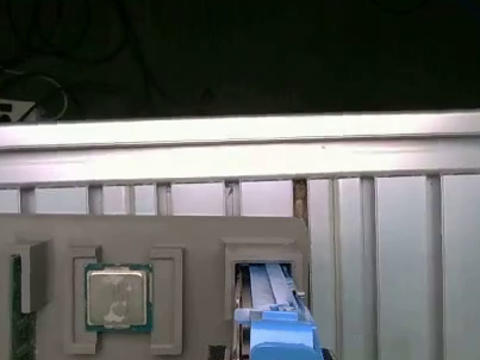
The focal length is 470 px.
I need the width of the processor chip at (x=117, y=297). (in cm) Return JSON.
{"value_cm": 3.6}

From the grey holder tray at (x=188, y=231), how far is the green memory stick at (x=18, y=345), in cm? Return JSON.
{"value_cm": 10.8}

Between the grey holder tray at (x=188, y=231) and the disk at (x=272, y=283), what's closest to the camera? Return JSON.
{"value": "disk"}

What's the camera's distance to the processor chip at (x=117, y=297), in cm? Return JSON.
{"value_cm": 25.6}

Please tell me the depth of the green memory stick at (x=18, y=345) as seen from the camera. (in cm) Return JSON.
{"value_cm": 25.0}

